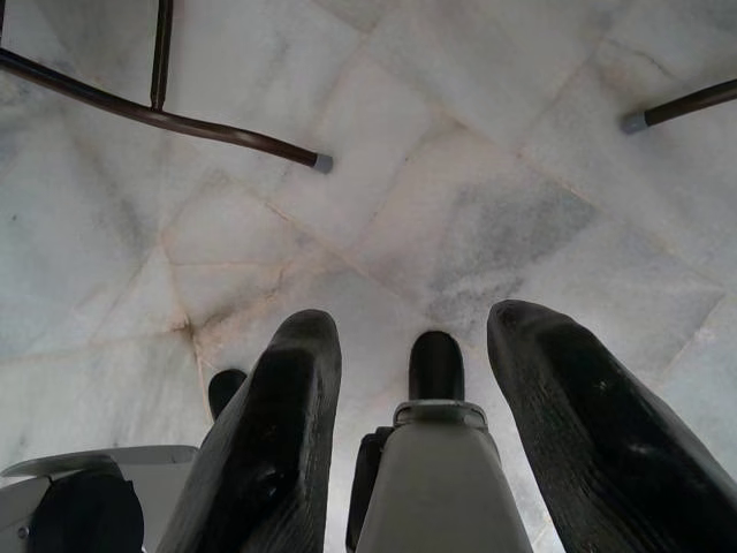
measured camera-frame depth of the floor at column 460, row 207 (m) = 0.65
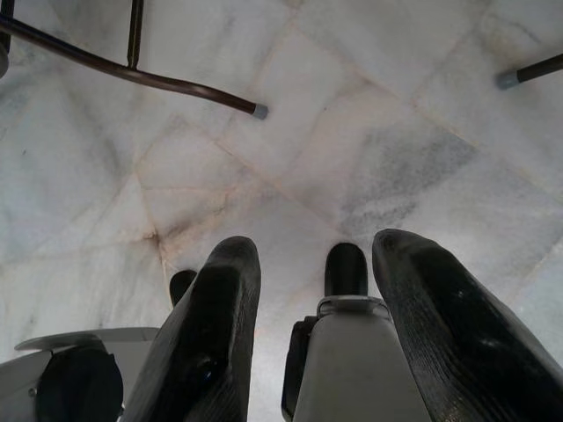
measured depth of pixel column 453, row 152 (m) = 0.61
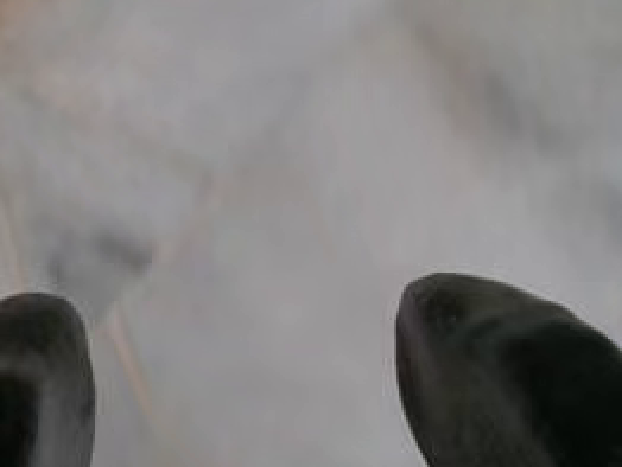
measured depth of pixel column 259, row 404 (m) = 0.65
